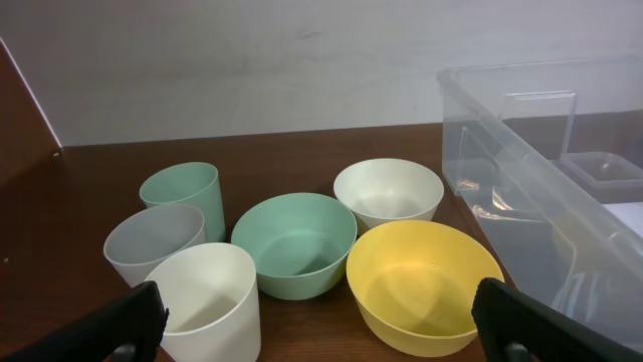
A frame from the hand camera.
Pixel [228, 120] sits 62 cm from the camera.
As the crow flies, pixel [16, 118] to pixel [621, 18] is 103 cm.
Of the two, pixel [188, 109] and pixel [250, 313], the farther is pixel [188, 109].
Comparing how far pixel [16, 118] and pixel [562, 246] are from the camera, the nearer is pixel [562, 246].
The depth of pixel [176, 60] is 57 cm.
